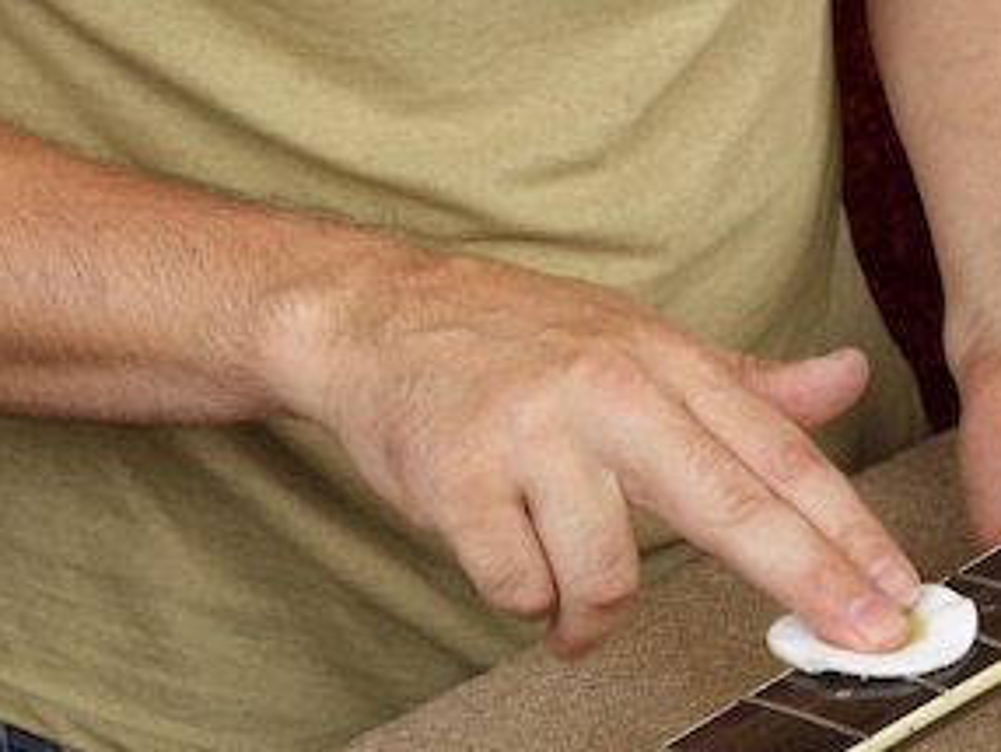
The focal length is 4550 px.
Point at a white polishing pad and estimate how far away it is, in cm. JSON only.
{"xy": [904, 662], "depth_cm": 126.9}
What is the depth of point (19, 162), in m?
1.43
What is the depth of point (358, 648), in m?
1.67
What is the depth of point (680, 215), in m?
1.65
